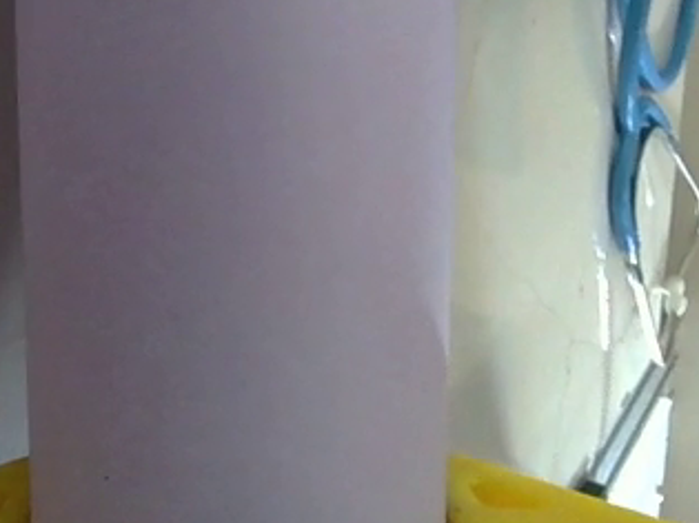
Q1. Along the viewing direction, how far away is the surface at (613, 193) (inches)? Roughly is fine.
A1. Looks like 16 inches.

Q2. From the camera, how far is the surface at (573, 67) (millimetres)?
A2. The depth is 338 millimetres.

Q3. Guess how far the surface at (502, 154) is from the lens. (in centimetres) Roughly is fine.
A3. Estimated at 29 centimetres.

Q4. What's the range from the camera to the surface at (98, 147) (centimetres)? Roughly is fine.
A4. Approximately 6 centimetres.

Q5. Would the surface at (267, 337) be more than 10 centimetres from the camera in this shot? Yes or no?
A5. No.

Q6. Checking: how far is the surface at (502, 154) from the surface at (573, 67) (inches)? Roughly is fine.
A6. They're about 3 inches apart.

